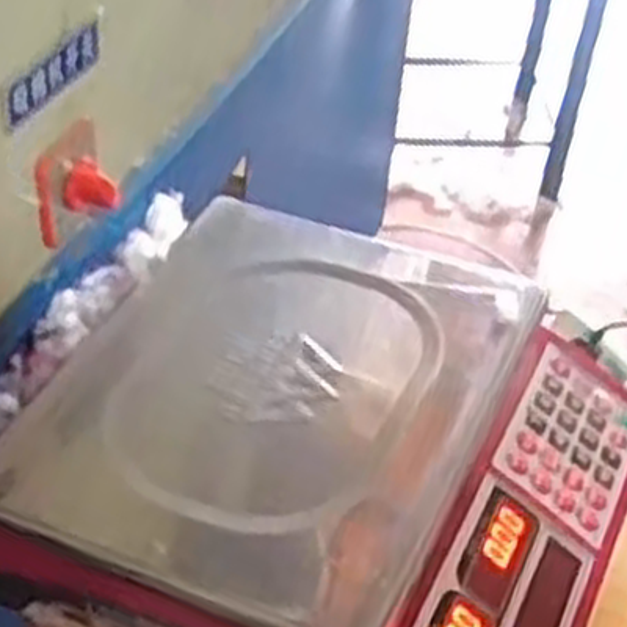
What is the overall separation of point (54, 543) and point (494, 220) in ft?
3.995

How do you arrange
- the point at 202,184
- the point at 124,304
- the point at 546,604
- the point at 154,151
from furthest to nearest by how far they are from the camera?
the point at 202,184 > the point at 154,151 > the point at 124,304 > the point at 546,604

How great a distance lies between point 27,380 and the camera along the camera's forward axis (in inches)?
26.47

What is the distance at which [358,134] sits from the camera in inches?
62.28

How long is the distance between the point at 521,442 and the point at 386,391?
86 millimetres

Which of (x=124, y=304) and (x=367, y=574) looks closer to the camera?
(x=367, y=574)

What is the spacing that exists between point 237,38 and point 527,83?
1.041 m

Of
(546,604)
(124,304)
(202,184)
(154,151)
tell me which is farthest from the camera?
(202,184)

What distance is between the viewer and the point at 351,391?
0.663m

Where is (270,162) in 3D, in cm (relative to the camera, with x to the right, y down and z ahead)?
(-5.6, -19.3, 158.0)

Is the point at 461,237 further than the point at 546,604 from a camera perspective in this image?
Yes

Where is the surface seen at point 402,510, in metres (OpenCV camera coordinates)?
(0.045, 0.100, 0.619)

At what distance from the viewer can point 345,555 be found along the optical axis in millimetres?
584

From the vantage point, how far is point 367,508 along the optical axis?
2.004ft

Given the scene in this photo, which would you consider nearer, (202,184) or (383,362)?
(383,362)

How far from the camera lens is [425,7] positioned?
5.764 ft

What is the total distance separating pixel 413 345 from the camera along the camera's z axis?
0.695m

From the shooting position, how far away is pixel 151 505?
1.956ft

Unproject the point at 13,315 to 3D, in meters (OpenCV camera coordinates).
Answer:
(-0.175, 0.001, 0.711)

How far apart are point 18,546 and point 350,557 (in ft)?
0.547

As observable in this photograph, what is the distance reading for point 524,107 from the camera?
192.4 centimetres

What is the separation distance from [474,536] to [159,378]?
0.192m

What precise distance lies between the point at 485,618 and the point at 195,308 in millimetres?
248
